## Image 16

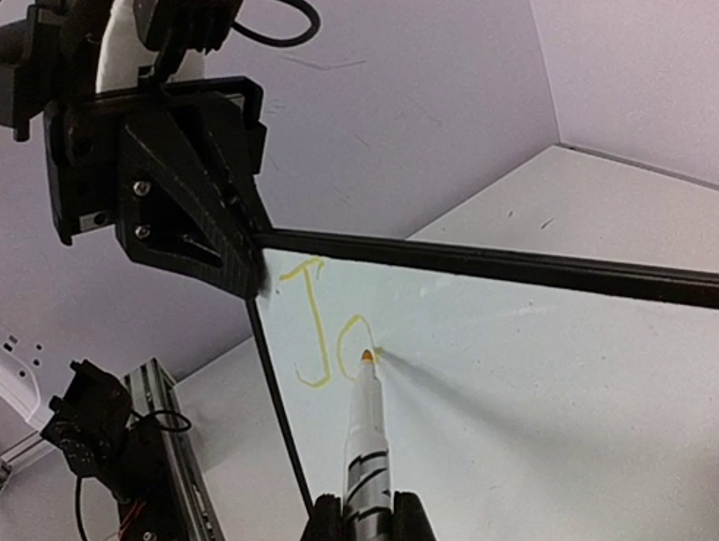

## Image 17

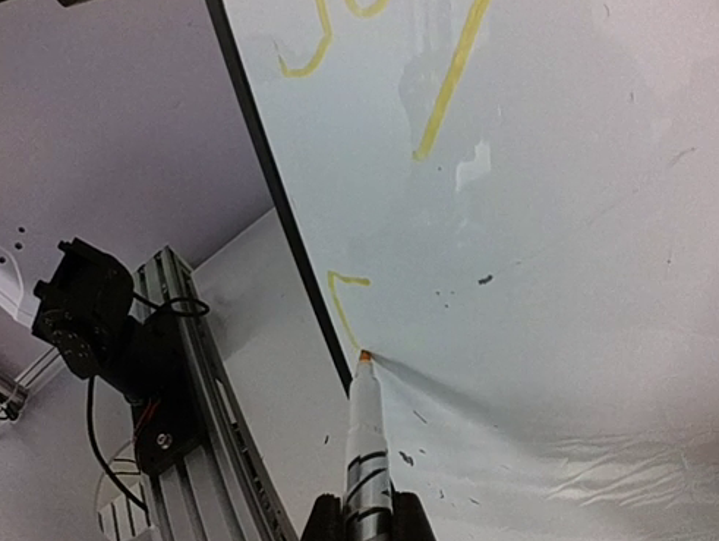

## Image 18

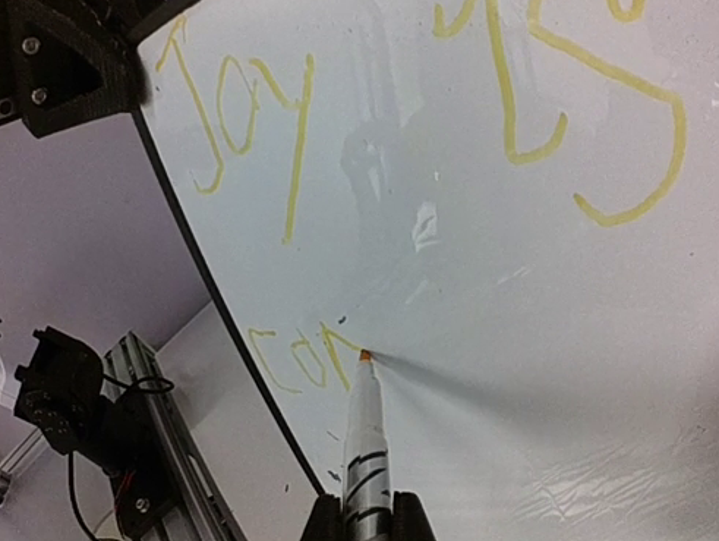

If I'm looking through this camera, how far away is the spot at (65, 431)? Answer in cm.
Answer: 37.1 centimetres
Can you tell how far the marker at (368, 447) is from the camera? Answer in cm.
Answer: 10.4 centimetres
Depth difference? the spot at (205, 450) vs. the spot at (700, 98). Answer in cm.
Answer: 38.0 centimetres
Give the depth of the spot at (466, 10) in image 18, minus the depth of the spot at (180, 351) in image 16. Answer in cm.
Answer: -57.6 centimetres
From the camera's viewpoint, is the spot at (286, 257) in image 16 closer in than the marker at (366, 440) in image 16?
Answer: no
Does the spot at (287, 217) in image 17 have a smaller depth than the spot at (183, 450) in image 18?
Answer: yes
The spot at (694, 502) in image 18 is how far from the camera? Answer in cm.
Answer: 10.1 centimetres
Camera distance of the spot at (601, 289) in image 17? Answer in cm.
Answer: 7.8 centimetres
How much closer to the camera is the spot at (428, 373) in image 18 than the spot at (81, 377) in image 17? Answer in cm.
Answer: 24.4 centimetres
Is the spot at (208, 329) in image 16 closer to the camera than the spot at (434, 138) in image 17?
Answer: no
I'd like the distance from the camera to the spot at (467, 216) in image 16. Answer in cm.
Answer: 71.6 centimetres
